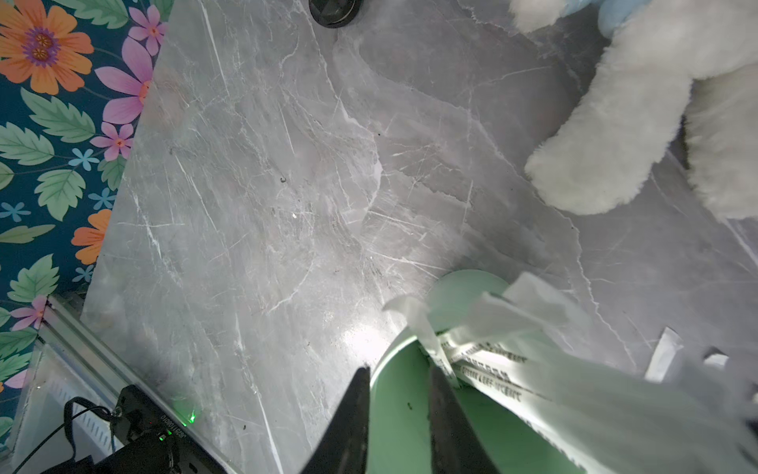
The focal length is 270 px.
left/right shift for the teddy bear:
Right 170 mm
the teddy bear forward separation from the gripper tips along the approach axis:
122 mm
